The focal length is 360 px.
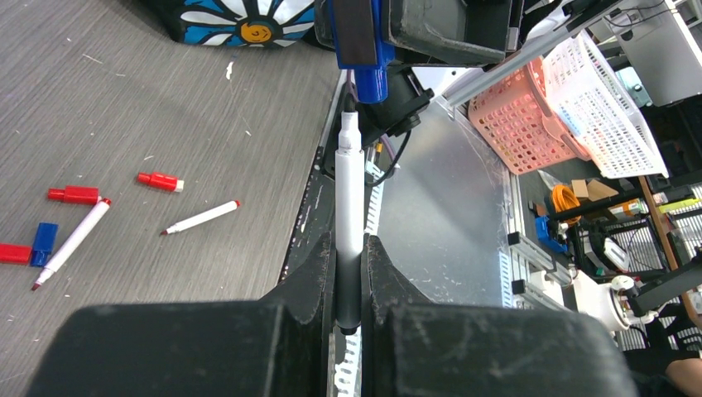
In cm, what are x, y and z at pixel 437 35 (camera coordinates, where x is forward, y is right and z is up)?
(10.0, 2.4, 4.7)

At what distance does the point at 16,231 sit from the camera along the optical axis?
0.275 metres

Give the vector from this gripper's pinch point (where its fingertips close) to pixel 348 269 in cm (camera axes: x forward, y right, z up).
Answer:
(-4.7, 0.2, -0.2)

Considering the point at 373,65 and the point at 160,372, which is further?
the point at 373,65

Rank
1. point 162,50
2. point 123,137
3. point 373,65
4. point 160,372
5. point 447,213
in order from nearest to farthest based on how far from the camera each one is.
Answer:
point 160,372, point 373,65, point 123,137, point 162,50, point 447,213

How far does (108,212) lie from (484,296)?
601 mm

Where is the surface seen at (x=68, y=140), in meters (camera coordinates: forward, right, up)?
(0.318, -0.254, 0.055)

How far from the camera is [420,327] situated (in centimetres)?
3.3

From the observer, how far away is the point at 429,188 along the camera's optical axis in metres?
0.664

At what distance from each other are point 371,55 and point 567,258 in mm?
3659

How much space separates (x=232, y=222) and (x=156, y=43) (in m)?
0.226

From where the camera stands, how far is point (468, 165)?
2.615ft

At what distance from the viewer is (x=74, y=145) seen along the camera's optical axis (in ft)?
1.049

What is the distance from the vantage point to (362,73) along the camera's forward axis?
3.77 inches

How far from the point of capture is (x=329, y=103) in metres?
0.567

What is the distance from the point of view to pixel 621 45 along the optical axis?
904mm

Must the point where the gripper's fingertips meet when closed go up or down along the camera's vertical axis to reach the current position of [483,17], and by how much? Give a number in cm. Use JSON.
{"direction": "up", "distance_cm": 8.8}

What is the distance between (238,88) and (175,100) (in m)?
0.088

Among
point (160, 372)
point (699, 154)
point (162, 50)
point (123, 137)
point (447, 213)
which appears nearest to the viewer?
point (160, 372)

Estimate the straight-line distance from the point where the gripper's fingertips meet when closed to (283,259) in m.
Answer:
0.285

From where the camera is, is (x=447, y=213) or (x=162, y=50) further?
(x=447, y=213)

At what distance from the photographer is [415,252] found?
0.573 m

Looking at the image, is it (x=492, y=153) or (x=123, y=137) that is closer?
(x=123, y=137)

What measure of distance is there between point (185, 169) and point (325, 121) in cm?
23.6

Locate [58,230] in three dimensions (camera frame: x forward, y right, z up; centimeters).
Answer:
(29.1, -24.0, -2.4)

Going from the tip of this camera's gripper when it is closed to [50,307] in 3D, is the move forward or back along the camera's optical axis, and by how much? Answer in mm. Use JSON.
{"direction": "forward", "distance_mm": 122}

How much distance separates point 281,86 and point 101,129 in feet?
0.793
